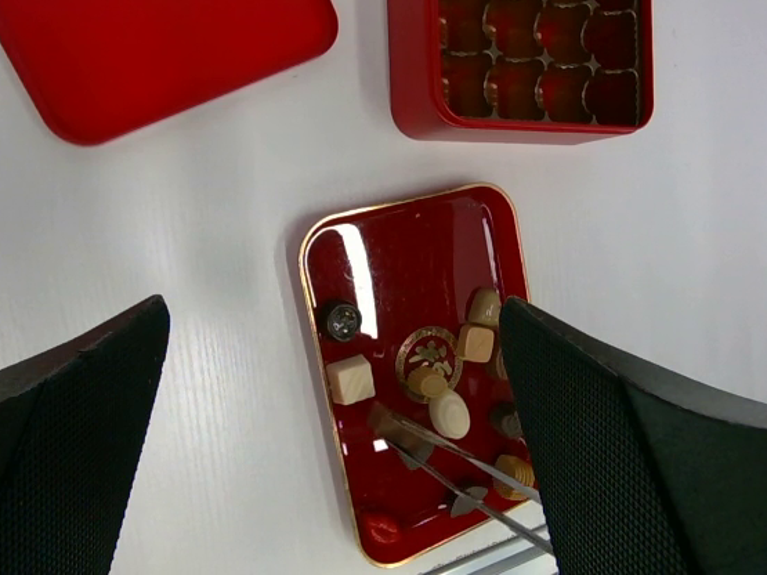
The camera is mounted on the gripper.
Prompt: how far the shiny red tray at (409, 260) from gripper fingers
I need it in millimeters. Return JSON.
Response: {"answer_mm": 234}

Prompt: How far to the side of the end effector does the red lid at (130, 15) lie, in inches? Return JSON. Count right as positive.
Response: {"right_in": -4.6}

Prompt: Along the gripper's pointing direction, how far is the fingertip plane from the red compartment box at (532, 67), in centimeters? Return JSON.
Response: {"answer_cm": 24.5}

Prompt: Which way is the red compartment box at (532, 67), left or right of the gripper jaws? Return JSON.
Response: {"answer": "right"}

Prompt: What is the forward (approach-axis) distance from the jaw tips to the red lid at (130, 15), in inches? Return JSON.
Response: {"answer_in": 8.6}

